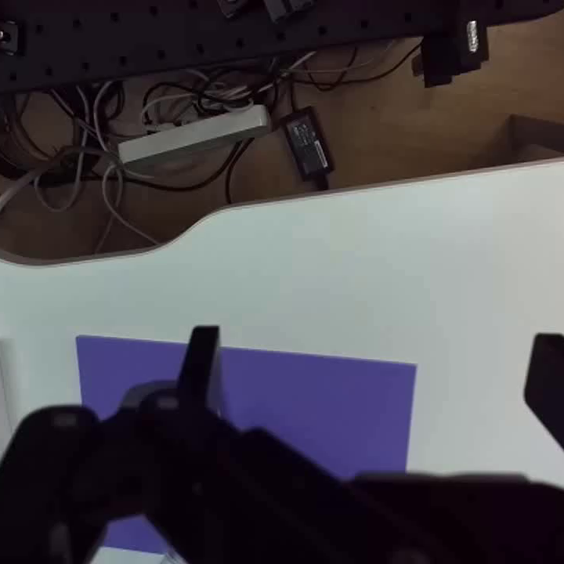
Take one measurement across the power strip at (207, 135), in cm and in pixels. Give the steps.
True span ≈ 32.3 cm
Edges: (122, 159), (269, 118)
Apparent span = √((269 - 122)² + (159 - 118)²) = 153 px
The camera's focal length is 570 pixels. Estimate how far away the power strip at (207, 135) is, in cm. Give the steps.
Distance = focal length · true span / apparent span = 570 · 32.3 / 153 = 120.3 cm
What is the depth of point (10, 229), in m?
1.36
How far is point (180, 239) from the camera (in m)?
0.52
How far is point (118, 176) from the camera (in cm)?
126.8
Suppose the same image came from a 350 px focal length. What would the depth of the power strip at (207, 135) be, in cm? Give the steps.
Distance = focal length · true span / apparent span = 350 · 32.3 / 153 = 73.9 cm
